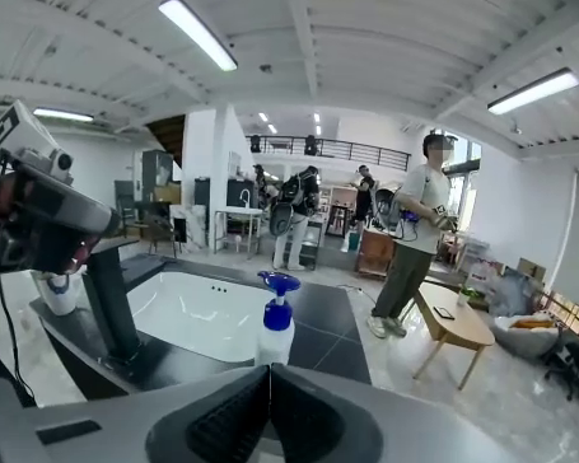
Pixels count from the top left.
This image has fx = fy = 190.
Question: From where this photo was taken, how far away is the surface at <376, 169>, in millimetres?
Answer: Approximately 7606 mm.

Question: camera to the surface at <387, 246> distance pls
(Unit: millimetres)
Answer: Approximately 2725 mm.

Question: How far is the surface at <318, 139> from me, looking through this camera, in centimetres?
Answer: Approximately 784.4 cm.

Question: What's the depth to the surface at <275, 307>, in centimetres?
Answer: Approximately 18.9 cm.

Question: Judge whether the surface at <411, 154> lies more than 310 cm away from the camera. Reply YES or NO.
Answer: YES.

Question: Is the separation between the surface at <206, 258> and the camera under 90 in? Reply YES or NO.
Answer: NO.

